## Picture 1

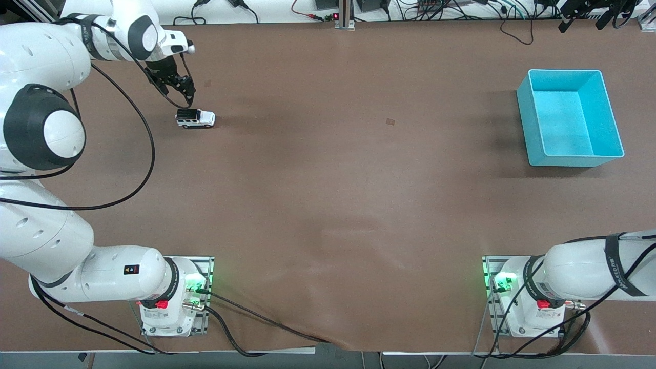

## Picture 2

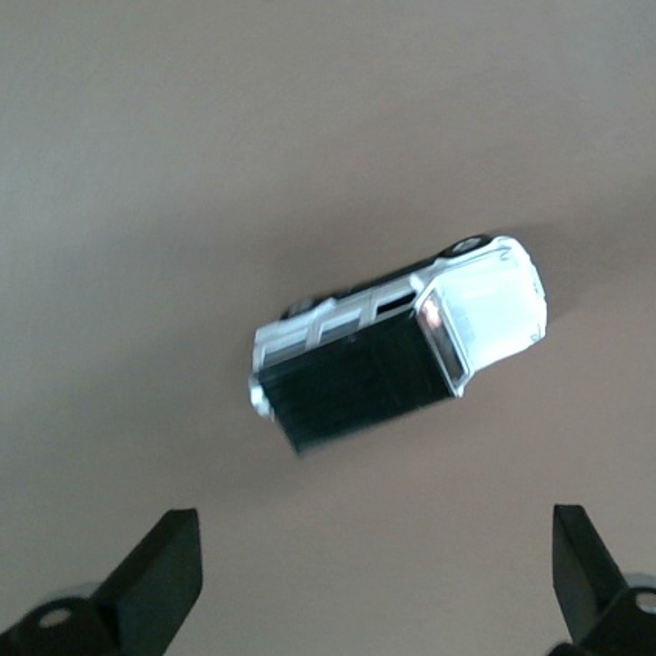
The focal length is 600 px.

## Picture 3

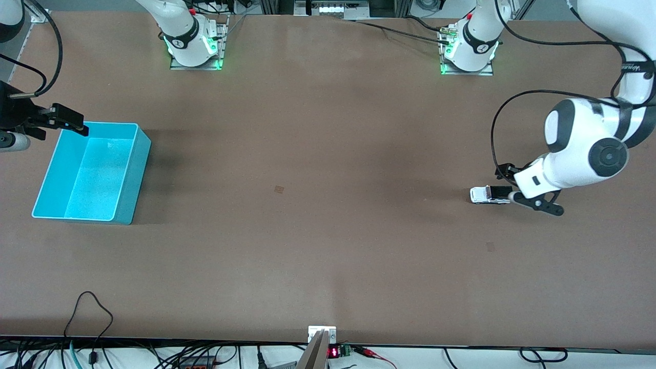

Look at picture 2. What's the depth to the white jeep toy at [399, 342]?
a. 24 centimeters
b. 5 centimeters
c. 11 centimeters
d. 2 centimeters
a.
